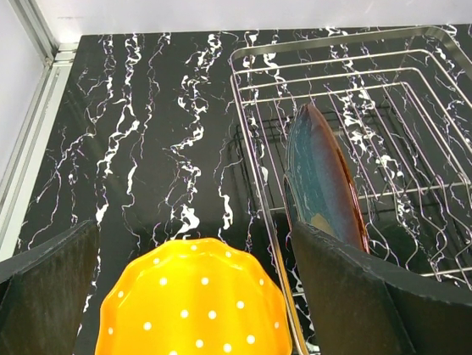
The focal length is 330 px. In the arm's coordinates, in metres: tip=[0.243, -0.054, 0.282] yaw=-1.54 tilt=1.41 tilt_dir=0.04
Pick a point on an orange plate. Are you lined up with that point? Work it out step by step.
Orange plate: at (194, 317)
Where the gripper would land if lowered straight down: (209, 321)
Gap right in the image: about -0.017 m
Gap up in the image: about 0.004 m
Image right, in the arm's axes = (cos(yaw), sin(yaw)) = (cos(-1.54), sin(-1.54)) = (0.031, -1.000)
Image up, in the arm's axes = (-sin(yaw), cos(yaw)) = (1.000, 0.031)
Move = gap right * image right + gap up * image up = -0.017 * (0.031, -1.000) + 0.004 * (1.000, 0.031) = (0.003, 0.017) m
Target = tip + move = (0.243, -0.054) + (0.003, 0.017) = (0.246, -0.037) m
Distance to move = sqrt(0.003^2 + 0.017^2) = 0.017 m
Lined up (within 0.02 m)? 0.017 < 0.02, so yes
